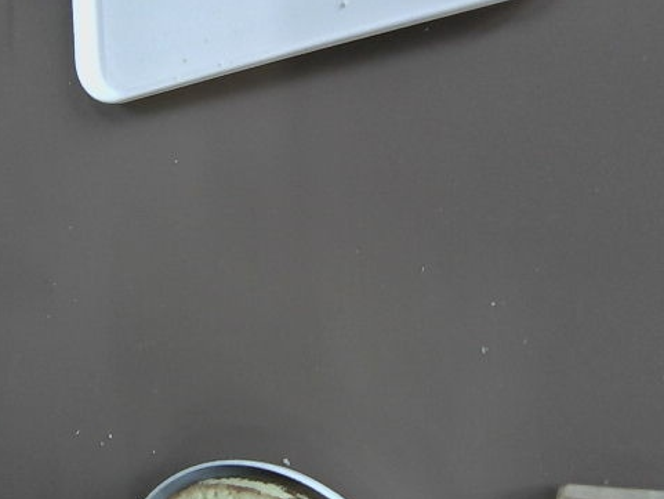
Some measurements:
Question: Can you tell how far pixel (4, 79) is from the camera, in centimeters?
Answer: Around 45.0 centimeters.

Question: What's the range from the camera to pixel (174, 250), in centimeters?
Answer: That's 38.5 centimeters.

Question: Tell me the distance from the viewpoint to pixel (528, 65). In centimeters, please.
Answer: It's roughly 30.2 centimeters from the lens.

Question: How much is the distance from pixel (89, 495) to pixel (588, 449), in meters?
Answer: They're about 0.304 meters apart.

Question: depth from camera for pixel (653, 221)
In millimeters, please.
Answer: It's roughly 281 millimeters from the lens.

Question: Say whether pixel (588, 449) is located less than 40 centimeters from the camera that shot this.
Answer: yes

